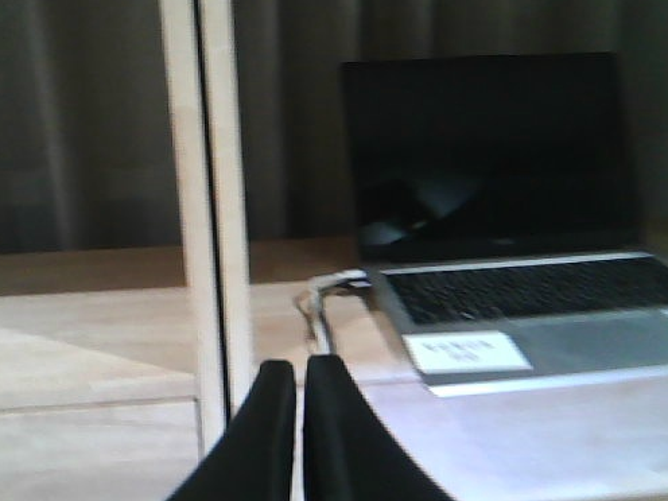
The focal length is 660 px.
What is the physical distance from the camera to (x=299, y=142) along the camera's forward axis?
78.4 cm

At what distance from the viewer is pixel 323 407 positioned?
96 millimetres

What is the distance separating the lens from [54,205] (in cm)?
77.6

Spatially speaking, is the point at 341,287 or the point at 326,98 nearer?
the point at 341,287

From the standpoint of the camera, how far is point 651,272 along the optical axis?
646 mm

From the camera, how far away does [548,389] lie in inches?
20.35

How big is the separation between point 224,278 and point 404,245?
0.825ft

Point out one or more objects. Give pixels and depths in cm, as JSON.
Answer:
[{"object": "laptop", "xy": [531, 307], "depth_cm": 57.5}]

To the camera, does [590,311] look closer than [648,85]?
Yes

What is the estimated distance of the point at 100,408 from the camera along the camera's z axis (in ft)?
1.568

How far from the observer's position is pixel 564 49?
79.7cm

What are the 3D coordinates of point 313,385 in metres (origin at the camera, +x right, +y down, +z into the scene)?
(-0.003, 0.021, 0.104)

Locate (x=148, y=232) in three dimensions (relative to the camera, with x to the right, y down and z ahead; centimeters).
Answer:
(-22.5, -2.2, 79.9)

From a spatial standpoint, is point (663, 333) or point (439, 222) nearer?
point (663, 333)

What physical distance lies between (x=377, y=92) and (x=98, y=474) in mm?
431

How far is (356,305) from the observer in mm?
603

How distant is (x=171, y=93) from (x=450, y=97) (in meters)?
0.353

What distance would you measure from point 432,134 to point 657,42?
1.133ft
